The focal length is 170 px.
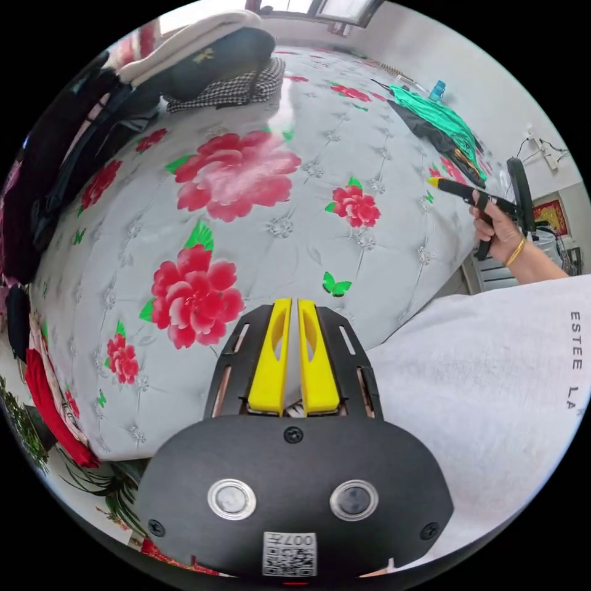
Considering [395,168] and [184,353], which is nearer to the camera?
[184,353]

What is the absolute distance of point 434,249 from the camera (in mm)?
276

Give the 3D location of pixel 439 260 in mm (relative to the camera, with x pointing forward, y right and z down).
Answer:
(279, 292, -82)

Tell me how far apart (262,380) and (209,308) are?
0.183m

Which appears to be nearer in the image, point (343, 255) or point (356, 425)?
point (356, 425)

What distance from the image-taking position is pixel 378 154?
0.281m

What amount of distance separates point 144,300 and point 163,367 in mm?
106

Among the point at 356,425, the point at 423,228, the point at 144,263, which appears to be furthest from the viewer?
the point at 423,228

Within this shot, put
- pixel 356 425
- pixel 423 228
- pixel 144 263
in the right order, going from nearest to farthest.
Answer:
pixel 356 425, pixel 144 263, pixel 423 228

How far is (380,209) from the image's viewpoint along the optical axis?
262 mm

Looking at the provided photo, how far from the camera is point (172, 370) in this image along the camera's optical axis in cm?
20.1

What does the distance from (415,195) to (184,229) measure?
1.474ft

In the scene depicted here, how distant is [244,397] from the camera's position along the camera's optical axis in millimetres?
62

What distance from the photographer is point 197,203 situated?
0.221m

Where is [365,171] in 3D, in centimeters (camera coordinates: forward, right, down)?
(26.7, 13.3, -25.0)

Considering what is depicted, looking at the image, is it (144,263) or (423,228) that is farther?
(423,228)

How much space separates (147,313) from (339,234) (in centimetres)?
31.6

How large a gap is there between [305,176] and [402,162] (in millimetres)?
276

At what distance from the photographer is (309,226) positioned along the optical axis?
23.9 cm

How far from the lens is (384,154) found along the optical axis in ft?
0.933

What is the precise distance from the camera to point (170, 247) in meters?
0.213

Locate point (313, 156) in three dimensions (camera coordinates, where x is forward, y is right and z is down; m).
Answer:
(0.253, 0.028, -0.263)

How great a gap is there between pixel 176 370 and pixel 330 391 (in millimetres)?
240
